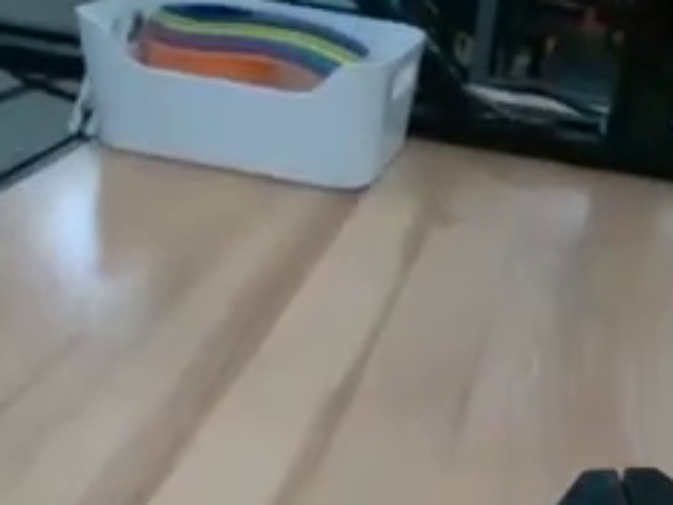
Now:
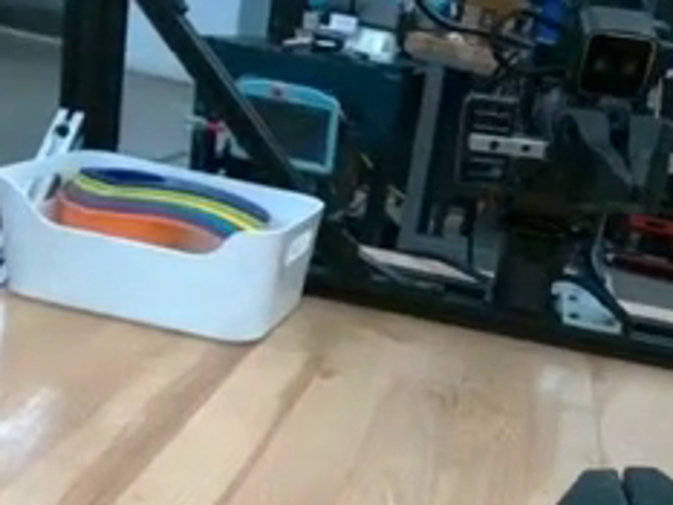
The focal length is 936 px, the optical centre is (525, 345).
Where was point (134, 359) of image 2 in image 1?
[243, 212]
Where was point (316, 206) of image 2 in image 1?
[417, 36]
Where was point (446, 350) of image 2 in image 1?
[564, 192]
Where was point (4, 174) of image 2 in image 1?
[85, 12]
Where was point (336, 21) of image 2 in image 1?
out of view
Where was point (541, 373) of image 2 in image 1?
[671, 214]
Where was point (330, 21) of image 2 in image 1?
out of view
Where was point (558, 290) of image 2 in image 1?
out of view
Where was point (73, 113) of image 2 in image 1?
out of view
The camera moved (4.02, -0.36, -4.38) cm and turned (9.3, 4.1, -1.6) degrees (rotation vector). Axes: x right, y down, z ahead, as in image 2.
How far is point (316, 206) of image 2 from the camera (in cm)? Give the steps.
Match in image 1: (417, 36)
Lens distortion: small
Without the rotation = (417, 36) rotated by (-9.3, -4.1, 1.6) degrees = (360, 191)
Shift in x = 360 - 316 = 44 px
Pixels from centre = 360 - 525 = -165 px
Depth = (focal length * move right - pixels from centre * move ahead) / shift = (936 * 4.02 - (-165) * (-4.38)) / 44 = (3762.72 - 722.7) / 44 = 3040.02 / 44 = 69.1 cm
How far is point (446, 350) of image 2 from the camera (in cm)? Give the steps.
Match in image 1: (564, 192)
Lens distortion: small
Without the rotation = (564, 192) rotated by (-9.3, -4.1, 1.6) degrees = (499, 346)
Shift in x = 499 - 446 = 53 px
Pixels from centre = 499 - 525 = -26 px
Depth = (focal length * move right - pixels from centre * move ahead) / shift = (936 * 4.02 - (-26) * (-4.38)) / 53 = (3762.72 - 113.88) / 53 = 3648.84 / 53 = 68.8 cm
